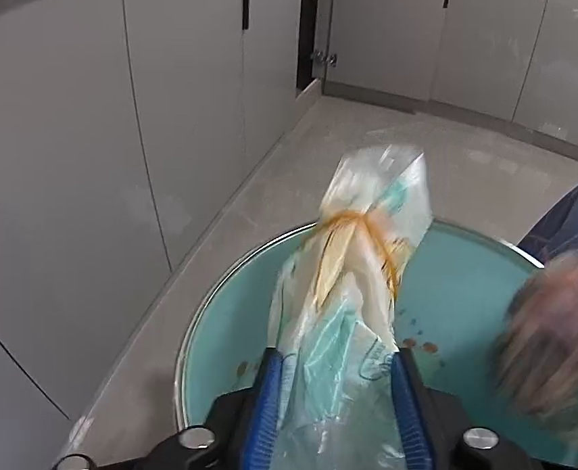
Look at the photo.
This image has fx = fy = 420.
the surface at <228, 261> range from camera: 102.7 centimetres.
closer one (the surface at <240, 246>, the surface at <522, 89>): The surface at <240, 246>.
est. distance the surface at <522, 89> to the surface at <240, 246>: 130.7 centimetres.
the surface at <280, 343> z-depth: 12.3 centimetres.
